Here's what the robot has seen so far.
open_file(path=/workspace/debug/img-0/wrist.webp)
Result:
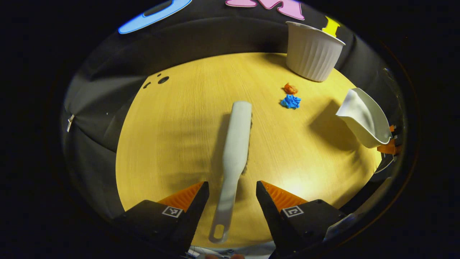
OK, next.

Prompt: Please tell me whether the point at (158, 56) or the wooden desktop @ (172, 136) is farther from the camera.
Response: point at (158, 56)

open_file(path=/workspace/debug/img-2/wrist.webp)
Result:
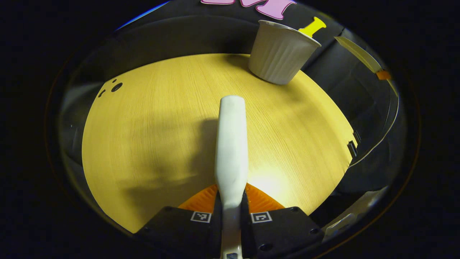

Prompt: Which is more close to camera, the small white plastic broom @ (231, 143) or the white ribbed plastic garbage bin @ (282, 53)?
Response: small white plastic broom

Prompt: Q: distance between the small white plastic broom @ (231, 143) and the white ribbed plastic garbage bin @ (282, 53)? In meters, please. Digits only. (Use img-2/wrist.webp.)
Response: 0.284

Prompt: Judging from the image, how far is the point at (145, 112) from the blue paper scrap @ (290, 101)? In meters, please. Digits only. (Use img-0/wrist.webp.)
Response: 0.398

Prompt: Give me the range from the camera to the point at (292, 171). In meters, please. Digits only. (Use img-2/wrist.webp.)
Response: 0.188

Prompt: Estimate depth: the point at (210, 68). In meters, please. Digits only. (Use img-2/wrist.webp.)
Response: 0.288

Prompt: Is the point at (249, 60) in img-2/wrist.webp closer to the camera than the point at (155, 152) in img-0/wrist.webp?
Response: No.

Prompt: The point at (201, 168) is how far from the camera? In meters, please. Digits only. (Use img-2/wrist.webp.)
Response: 0.166

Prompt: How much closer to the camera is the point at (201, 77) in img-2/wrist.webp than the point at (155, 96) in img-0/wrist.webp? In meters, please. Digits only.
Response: 0.040

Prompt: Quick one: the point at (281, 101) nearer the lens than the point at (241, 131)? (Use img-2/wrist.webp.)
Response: No.

